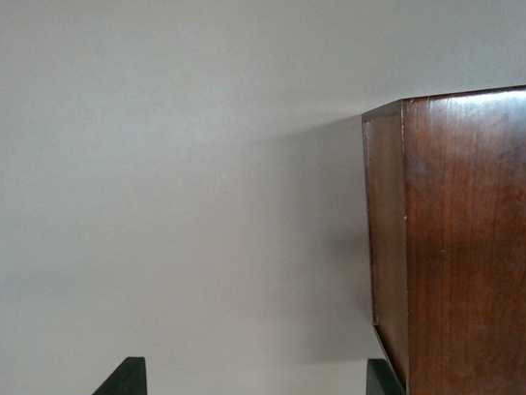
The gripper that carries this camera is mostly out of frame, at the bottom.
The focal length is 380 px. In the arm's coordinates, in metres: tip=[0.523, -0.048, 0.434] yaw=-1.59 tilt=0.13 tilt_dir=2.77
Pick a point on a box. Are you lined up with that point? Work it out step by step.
Box: pixel (490, 243)
Going straight down, the gripper lands at: (285, 217)
Gap right in the picture: about 0.215 m
Gap up in the picture: about 0.005 m (measured in the arm's xy plane; from this camera angle, the point appears below the landing spot)
Picture right, in the arm's axes = (cos(yaw), sin(yaw)) = (cos(-1.59), sin(-1.59)) = (-0.019, -1.000)
Picture up, in the arm's axes = (-sin(yaw), cos(yaw)) = (1.000, -0.019)
Move = gap right * picture right + gap up * picture up = 0.215 * (-0.019, -1.000) + 0.005 * (1.000, -0.019) = (0.001, -0.215) m
Goal = tip + move = (0.523, -0.048) + (0.001, -0.215) = (0.524, -0.263) m
Length of the move = sqrt(0.001^2 + (-0.215)^2) = 0.215 m
Lined up (within 0.02 m)? 0.215 >= 0.02, so no
